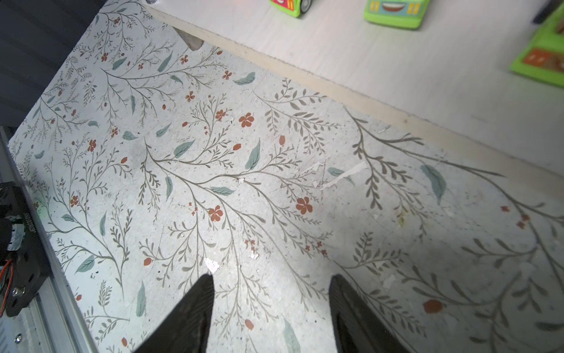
Can you tell how much farther the camera is from the spot at pixel <247, 122> than from the spot at pixel <379, 187>? Give it in mm. Leave out the unit. Answer: 57
